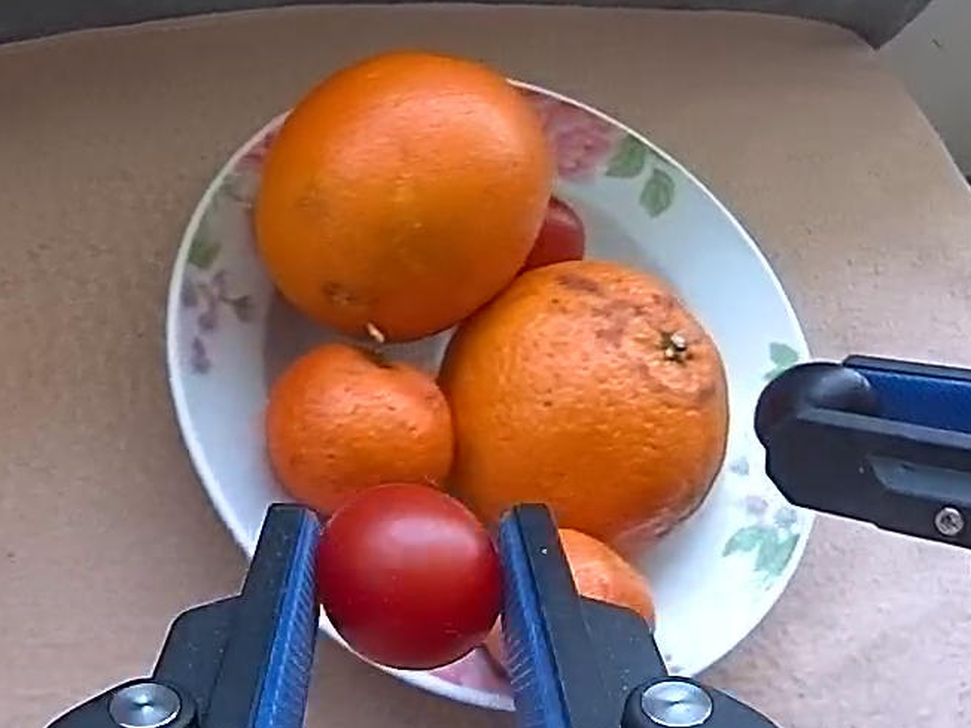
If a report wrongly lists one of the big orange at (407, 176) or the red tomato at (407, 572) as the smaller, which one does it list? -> the big orange
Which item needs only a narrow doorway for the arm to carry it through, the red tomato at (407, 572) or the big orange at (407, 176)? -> the red tomato
